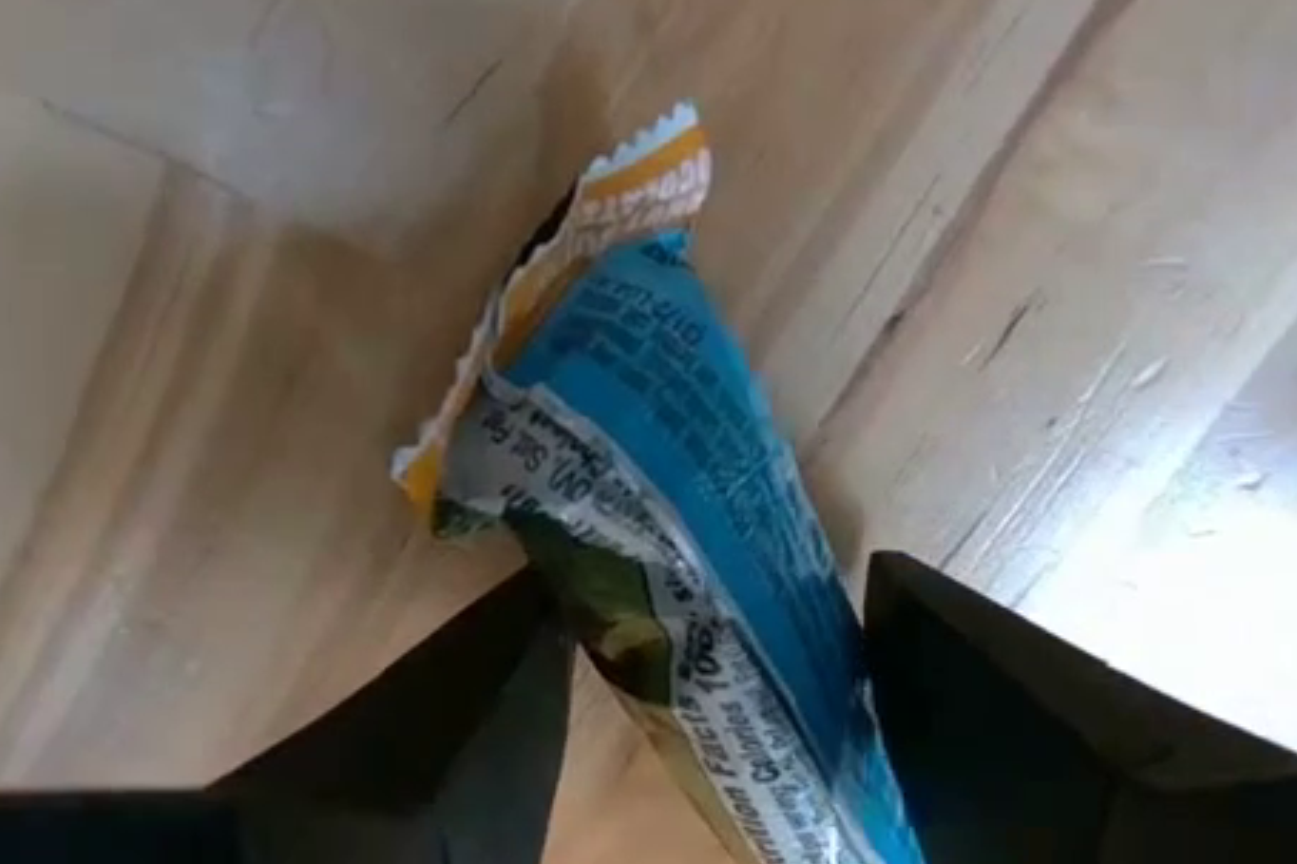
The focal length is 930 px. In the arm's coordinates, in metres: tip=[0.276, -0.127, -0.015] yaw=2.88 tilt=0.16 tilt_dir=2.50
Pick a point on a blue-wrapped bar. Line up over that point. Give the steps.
Blue-wrapped bar: at (657, 486)
Where the gripper would land: (715, 584)
Error right in the image: about -0.011 m
Error up in the image: about 0.025 m
Image right, in the arm's axes = (cos(yaw), sin(yaw)) = (cos(2.88), sin(2.88)) = (-0.966, 0.259)
Image up, in the arm's axes = (-sin(yaw), cos(yaw)) = (-0.259, -0.966)
Move = error right * image right + error up * image up = -0.011 * (-0.966, 0.259) + 0.025 * (-0.259, -0.966) = (0.004, -0.027) m
Goal = tip + move = (0.276, -0.127) + (0.004, -0.027) = (0.280, -0.154) m
Length of the move = sqrt(0.004^2 + (-0.027)^2) = 0.027 m
Lined up to begin with (within 0.02 m)? 0.027 >= 0.02, so no
